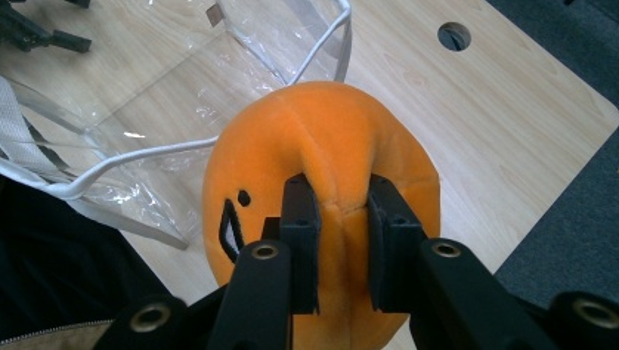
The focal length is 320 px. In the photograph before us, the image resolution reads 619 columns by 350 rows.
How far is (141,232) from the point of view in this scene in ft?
0.871

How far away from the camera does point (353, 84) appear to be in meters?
0.441

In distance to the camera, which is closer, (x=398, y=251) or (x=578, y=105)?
(x=398, y=251)

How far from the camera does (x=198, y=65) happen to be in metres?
0.438

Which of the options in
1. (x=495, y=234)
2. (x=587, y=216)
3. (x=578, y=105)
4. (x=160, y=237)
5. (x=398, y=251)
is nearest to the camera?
(x=398, y=251)

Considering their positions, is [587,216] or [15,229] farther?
[587,216]

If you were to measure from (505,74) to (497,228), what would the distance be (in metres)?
0.222

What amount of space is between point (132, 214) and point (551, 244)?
1.235 metres

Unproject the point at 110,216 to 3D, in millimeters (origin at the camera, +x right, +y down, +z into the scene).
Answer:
(-137, 28, 218)

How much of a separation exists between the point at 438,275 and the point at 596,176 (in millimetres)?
1445

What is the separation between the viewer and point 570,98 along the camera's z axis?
1.486 feet

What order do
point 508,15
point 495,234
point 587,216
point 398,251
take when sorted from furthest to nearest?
point 508,15, point 587,216, point 495,234, point 398,251

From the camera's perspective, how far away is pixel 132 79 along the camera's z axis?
42.9cm

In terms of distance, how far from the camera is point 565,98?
1.485ft

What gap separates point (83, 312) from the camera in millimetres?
387

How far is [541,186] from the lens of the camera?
1.374 feet

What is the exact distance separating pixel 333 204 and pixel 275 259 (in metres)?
0.025

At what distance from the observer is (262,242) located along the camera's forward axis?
7.1 cm

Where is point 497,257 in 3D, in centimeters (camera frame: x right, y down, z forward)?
(23.1, 10.2, 39.5)

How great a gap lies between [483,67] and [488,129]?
0.095 metres

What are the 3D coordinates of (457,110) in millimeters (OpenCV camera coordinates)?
(202, -89, 439)

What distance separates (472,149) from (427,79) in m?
0.115

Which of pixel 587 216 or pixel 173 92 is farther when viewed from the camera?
pixel 587 216
